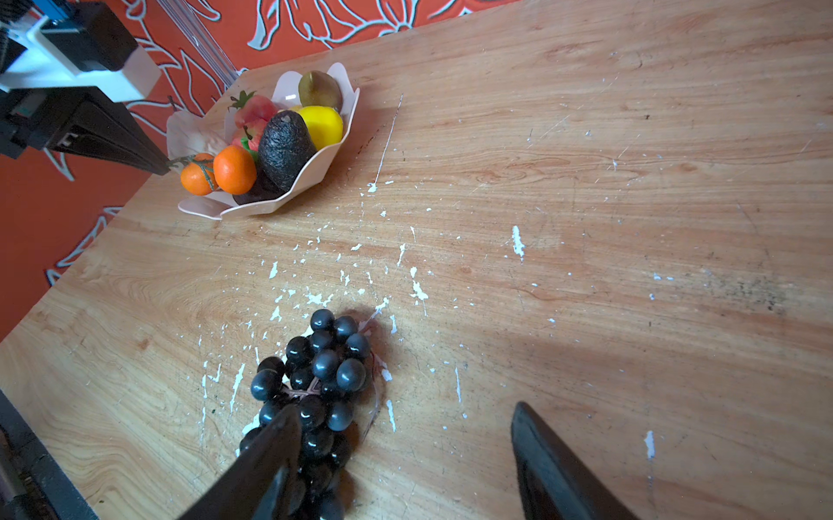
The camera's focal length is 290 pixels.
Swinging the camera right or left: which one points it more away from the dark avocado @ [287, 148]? Right
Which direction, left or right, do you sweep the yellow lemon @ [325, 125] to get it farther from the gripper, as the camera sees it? Left
